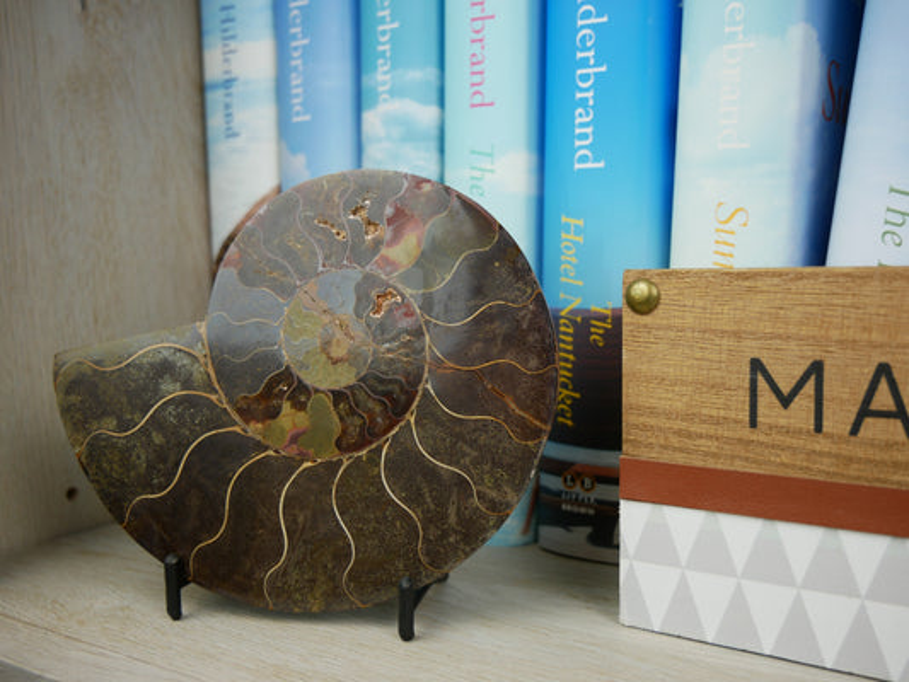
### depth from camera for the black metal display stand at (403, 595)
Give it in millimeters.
186 mm

